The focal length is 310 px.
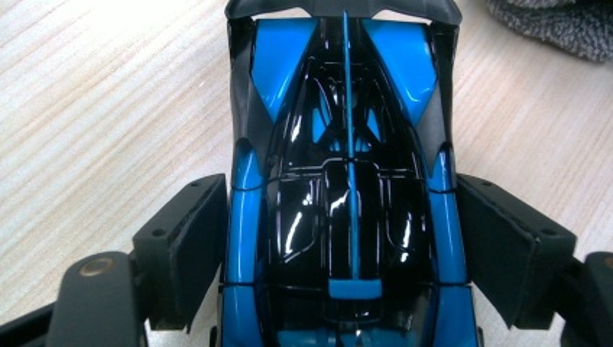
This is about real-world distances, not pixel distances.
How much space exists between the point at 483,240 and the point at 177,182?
95 mm

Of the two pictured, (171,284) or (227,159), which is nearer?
(171,284)

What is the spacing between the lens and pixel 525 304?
0.205 feet

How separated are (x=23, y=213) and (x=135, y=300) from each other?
3.33 inches

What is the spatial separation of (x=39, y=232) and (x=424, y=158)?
4.82 inches

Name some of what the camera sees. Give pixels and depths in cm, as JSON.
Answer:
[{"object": "blue-and-black toy car", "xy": [347, 180], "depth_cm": 7.1}]

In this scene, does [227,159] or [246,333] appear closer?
[246,333]

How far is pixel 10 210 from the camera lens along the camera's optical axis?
0.343 feet

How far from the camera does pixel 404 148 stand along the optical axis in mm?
78

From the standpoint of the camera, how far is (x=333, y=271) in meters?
0.07

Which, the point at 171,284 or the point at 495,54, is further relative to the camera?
the point at 495,54

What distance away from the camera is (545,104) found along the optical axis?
12.3 cm

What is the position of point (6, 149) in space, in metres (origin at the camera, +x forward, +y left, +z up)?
(0.110, 0.106, 0.009)

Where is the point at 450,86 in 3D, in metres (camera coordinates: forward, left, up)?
(0.084, -0.039, 0.024)

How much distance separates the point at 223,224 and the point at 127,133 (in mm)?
57

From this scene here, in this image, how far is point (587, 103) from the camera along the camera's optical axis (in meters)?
0.12

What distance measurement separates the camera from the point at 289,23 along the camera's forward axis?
0.08 m

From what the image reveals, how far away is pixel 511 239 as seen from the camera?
0.07 m
